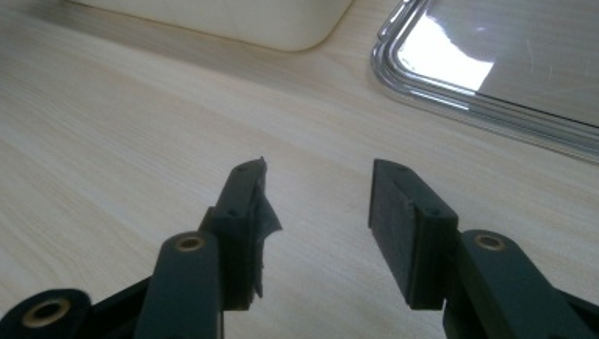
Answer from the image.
Operator: How much distance separates the camera from point (477, 264)?
(1) 34 mm (2) 63 mm
Robot: 2
Operator: How much distance separates the camera from point (233, 36)?
(1) 476 mm (2) 1007 mm (3) 225 mm (4) 106 mm
Robot: 3
Operator: How much distance separates the camera from point (452, 77)?
(1) 334 mm (2) 186 mm
Robot: 2
Operator: How much distance separates the camera from point (393, 174)?
(1) 49 mm (2) 169 mm (3) 91 mm (4) 26 mm
Robot: 3
Operator: How much distance separates the camera from point (415, 280)?
(1) 330 mm (2) 159 mm (3) 77 mm
Robot: 3
Operator: How much distance separates the camera from point (30, 144)?
(1) 448 mm (2) 211 mm (3) 100 mm (4) 950 mm
Robot: 2
